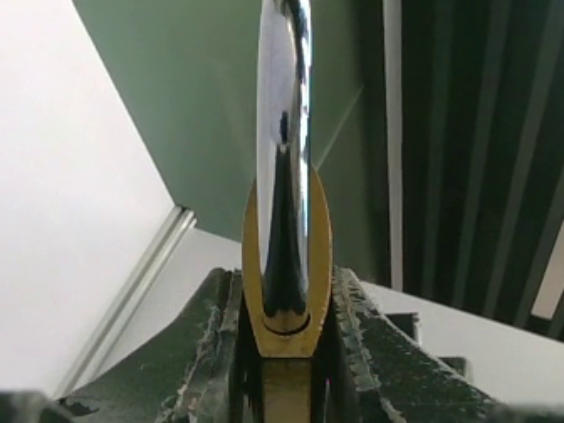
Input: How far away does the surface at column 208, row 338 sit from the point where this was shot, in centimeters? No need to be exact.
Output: About 10 cm
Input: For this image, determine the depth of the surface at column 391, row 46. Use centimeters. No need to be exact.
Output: About 183 cm
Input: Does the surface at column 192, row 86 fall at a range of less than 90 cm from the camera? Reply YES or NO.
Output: NO
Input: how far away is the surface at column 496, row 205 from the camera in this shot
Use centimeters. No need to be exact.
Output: About 240 cm
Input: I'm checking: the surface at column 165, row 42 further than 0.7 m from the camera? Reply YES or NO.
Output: YES
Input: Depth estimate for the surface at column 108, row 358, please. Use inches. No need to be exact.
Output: About 35 in
